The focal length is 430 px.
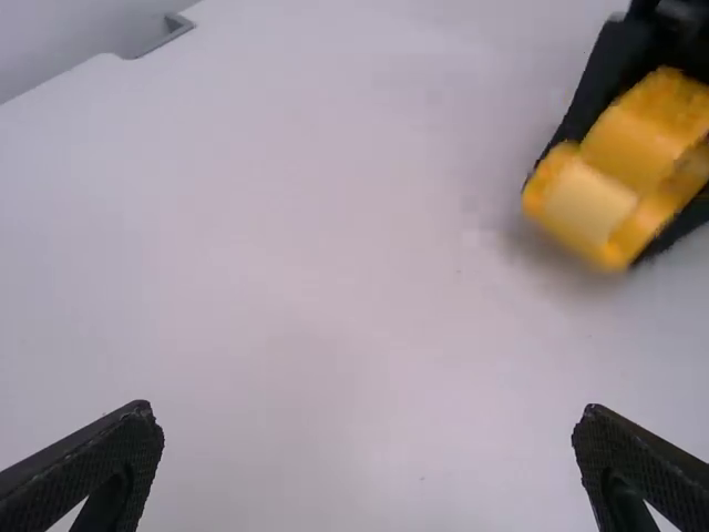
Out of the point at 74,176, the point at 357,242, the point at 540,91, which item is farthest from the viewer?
the point at 540,91

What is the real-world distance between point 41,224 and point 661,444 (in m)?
0.29

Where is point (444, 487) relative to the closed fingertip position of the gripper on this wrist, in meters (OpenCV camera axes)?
(0.030, 0.049, 0.070)

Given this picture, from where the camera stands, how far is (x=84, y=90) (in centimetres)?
30.8

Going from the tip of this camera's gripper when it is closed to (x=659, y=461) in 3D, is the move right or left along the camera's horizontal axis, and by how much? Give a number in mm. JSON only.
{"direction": "right", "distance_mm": 47}

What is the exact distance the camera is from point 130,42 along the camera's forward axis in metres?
0.35

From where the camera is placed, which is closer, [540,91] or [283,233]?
[283,233]

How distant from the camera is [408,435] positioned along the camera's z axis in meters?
0.18

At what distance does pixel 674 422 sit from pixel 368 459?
127 millimetres

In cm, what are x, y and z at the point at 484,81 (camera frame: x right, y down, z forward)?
(8.6, -13.4, 30.6)

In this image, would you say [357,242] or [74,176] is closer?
[357,242]

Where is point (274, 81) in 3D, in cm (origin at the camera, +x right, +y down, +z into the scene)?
(-6.5, -13.6, 31.0)

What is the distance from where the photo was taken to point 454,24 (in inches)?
13.76

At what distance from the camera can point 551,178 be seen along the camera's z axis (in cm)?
19.6

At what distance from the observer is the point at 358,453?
0.17 m

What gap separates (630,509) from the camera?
0.263 ft

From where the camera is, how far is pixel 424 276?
217 millimetres

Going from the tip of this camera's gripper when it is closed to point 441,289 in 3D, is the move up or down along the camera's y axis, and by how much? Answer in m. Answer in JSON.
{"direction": "up", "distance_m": 0.025}

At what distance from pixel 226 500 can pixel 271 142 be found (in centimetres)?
20.2

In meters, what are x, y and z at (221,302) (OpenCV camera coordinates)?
(-0.070, 0.015, 0.210)

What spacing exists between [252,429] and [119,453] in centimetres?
10.2

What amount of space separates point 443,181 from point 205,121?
0.16 metres

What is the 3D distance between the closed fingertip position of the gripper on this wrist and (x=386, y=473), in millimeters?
86

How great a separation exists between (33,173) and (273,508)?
24.5 cm

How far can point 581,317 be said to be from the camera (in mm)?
203

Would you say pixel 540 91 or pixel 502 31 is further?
pixel 502 31

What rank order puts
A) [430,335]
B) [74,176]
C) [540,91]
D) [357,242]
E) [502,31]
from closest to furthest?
[430,335] → [357,242] → [74,176] → [540,91] → [502,31]
